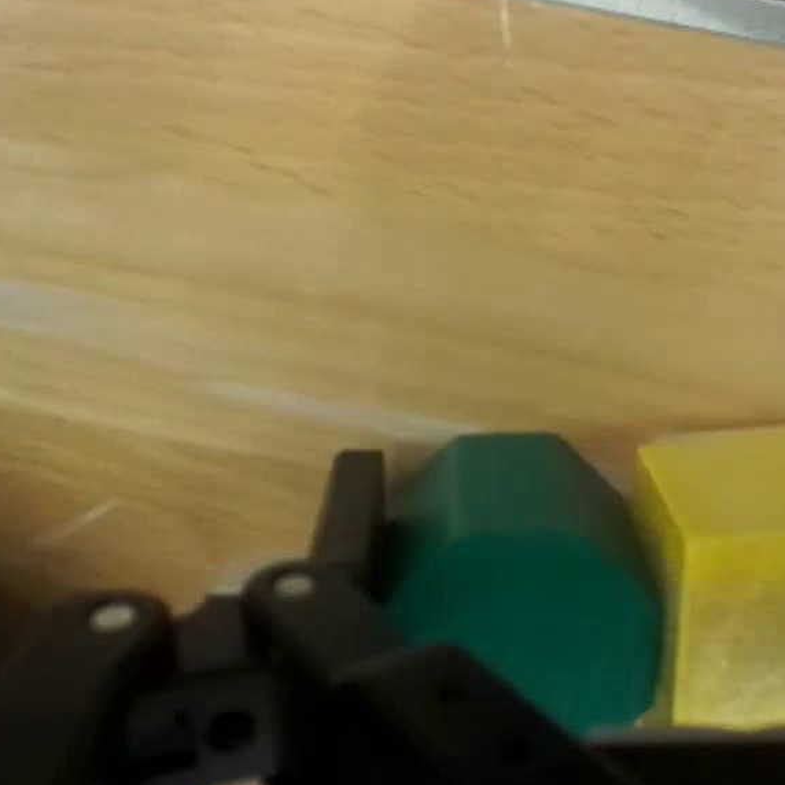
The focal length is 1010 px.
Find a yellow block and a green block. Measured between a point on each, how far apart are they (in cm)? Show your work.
Yellow block: at (780, 523), depth ≈ 13.0 cm
Green block: at (518, 581), depth ≈ 13.0 cm
Difference in the image plane ≈ 3.5 cm
Depth difference = 13.0 - 13.0 = 0.0 cm
Straight-line distance = sqrt(difference in the image plane^2 + depth difference^2) = sqrt(3.5^2 + 0.0^2) = 3.5 cm
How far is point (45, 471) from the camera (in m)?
0.17
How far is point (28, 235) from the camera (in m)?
0.15
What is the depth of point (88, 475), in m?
0.17
